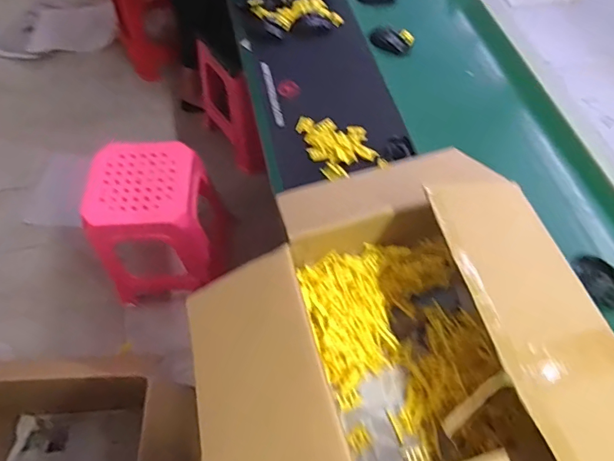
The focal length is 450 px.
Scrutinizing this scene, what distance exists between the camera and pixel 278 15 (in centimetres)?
126.1

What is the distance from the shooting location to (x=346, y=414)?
2.116ft

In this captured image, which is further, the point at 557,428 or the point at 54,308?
the point at 54,308

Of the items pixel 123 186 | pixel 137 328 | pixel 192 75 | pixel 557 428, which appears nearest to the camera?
pixel 557 428

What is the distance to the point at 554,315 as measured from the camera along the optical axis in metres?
0.60

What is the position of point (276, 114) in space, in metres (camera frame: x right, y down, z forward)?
(-0.076, -0.286, 1.106)

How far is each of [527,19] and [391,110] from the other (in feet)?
1.73

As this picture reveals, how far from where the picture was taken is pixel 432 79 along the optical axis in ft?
3.80

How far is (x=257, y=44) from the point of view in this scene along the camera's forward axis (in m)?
1.25

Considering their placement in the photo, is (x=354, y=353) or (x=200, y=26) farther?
(x=200, y=26)

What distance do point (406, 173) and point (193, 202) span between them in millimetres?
799

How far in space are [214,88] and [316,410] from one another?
1.74m

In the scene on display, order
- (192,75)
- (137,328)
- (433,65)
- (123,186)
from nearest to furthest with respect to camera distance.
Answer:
(433,65) → (123,186) → (137,328) → (192,75)

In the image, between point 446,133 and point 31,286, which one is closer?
point 446,133

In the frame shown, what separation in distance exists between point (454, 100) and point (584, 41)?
1.407 ft

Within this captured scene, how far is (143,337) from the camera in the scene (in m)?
1.77

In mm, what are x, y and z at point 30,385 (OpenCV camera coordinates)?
(-793, 445, 1303)

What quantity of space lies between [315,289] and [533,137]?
0.77 metres

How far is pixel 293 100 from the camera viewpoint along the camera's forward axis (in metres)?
1.13

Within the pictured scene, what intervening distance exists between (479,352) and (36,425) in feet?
4.68

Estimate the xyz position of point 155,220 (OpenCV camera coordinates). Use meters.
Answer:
(-0.434, -0.028, 1.292)

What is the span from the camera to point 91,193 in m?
1.34

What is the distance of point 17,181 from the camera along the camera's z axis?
1896 mm
